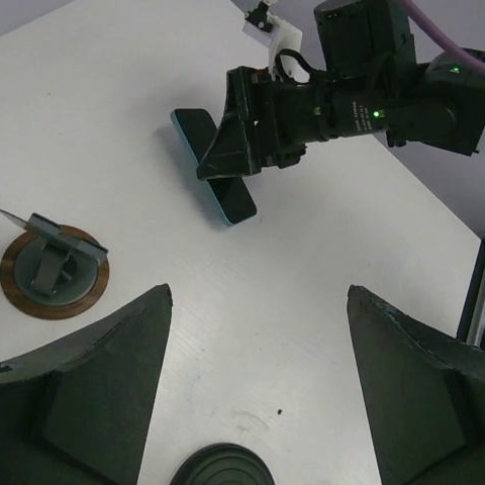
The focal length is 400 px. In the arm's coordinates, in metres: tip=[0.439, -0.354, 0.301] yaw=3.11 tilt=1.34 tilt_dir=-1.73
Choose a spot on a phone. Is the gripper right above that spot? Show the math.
Phone: pixel (196, 128)
Spot straight below the gripper: (125, 374)
Error right in the image ≈ 0.035 m
Error up in the image ≈ 0.273 m
Image right, in the arm's axes = (cos(yaw), sin(yaw)) = (cos(3.11), sin(3.11)) = (-1.000, 0.032)
Image up, in the arm's axes = (-sin(yaw), cos(yaw)) = (-0.032, -1.000)
Move = error right × image right + error up × image up = 0.035 × (-1.000, 0.032) + 0.273 × (-0.032, -1.000) = (-0.044, -0.272) m
Goal = tip + move = (0.439, -0.354) + (-0.044, -0.272) = (0.395, -0.626) m
Length of the move = √((-0.044)² + (-0.272)²) = 0.276 m
Lined up (within 0.02 m)? 0.276 ≥ 0.02, so no
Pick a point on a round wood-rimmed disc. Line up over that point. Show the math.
Round wood-rimmed disc: pixel (32, 308)
Spot straight below the gripper: (125, 374)
Error right in the image ≈ -0.090 m
Error up in the image ≈ 0.052 m
Image right, in the arm's axes = (cos(yaw), sin(yaw)) = (cos(3.11), sin(3.11)) = (-1.000, 0.032)
Image up, in the arm's axes = (-sin(yaw), cos(yaw)) = (-0.032, -1.000)
Move = error right × image right + error up × image up = -0.090 × (-1.000, 0.032) + 0.052 × (-0.032, -1.000) = (0.088, -0.055) m
Goal = tip + move = (0.439, -0.354) + (0.088, -0.055) = (0.527, -0.409) m
Length of the move = √(0.088² + (-0.055)²) = 0.104 m
Lined up to begin with (within 0.02 m)? 0.104 ≥ 0.02, so no
